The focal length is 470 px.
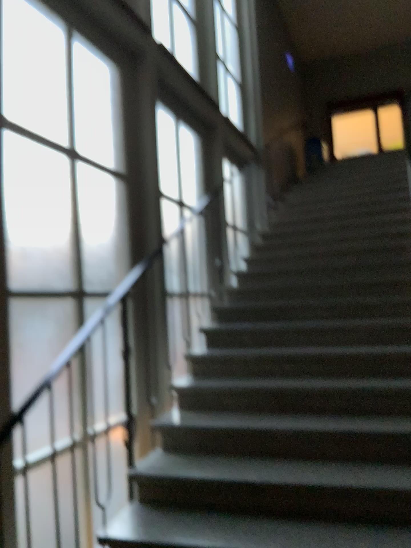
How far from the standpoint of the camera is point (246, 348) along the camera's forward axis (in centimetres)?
330

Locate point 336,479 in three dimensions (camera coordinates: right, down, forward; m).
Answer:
(0.60, 0.96, 2.11)

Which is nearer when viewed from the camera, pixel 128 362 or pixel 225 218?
pixel 128 362

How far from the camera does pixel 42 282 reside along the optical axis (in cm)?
251

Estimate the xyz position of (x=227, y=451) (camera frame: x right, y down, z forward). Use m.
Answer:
(0.12, 0.99, 2.50)

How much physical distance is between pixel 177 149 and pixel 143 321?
1.85 m

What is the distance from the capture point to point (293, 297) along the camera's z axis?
12.5 feet

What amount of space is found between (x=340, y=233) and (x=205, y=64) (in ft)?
7.26

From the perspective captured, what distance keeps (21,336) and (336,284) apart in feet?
8.56

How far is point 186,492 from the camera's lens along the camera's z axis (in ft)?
7.41

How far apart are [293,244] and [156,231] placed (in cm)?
181

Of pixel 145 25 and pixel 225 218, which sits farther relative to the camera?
pixel 225 218

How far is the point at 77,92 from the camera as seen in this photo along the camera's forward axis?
305 centimetres

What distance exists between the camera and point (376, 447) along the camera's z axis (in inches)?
91.1

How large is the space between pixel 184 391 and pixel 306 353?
0.85 m

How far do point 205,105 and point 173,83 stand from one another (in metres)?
0.54

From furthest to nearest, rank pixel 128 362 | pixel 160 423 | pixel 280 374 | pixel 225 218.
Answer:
pixel 225 218 > pixel 128 362 > pixel 280 374 > pixel 160 423

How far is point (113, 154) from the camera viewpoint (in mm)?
3652

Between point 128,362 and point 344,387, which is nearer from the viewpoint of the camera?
point 344,387

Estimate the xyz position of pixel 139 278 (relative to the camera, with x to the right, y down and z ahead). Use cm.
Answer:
(-42, 7, 301)

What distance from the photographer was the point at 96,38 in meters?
3.25

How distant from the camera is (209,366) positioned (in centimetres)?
325

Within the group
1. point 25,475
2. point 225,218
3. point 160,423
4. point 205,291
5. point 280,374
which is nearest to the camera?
point 25,475
